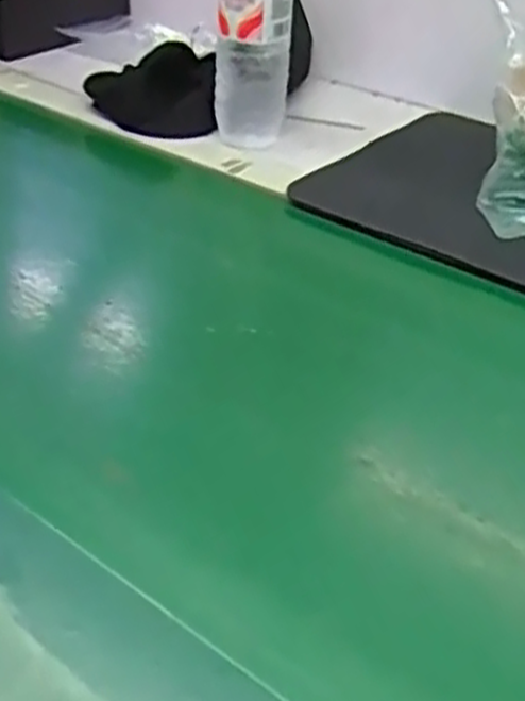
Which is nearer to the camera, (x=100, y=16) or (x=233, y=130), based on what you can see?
(x=233, y=130)

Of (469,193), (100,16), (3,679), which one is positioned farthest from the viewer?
(100,16)

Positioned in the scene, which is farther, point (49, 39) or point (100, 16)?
point (100, 16)

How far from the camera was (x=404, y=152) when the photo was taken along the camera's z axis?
870mm

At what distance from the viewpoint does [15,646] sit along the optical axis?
0.395 meters

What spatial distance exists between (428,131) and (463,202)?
5.95 inches

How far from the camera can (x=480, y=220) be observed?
0.760 metres

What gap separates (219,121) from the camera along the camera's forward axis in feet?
2.969

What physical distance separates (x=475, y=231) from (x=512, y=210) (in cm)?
4.8

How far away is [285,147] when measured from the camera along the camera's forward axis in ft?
2.914

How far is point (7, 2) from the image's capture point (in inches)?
42.78

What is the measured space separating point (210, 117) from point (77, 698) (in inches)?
26.02

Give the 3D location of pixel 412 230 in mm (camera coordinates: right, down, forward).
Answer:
(129, -103, 740)

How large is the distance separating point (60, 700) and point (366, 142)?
678mm

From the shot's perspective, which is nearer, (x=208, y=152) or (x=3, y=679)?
(x=3, y=679)

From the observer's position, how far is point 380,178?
820 millimetres

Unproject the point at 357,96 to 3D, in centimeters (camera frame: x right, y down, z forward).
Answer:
(11.6, -31.1, 104.8)

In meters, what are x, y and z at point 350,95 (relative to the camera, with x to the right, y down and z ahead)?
(0.108, -0.314, 1.052)

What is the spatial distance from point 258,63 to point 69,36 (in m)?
0.411

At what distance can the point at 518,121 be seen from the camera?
28.87 inches

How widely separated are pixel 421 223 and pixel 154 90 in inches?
13.22

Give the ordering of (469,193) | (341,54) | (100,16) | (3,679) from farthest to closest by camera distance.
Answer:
(100,16)
(341,54)
(469,193)
(3,679)

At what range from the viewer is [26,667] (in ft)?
1.272
